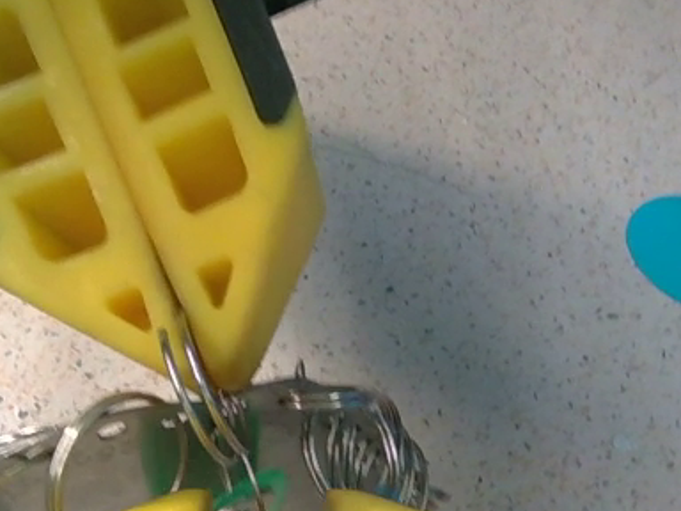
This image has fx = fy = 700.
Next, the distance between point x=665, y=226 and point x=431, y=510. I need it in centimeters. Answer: Around 20.2 cm
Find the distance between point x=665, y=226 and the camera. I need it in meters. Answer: Around 0.376 m
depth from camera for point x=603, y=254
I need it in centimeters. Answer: Around 36.3 cm
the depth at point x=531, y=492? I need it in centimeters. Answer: Around 28.2 cm
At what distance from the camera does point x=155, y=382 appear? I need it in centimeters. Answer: Around 28.4 cm
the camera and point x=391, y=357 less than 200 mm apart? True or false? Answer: False
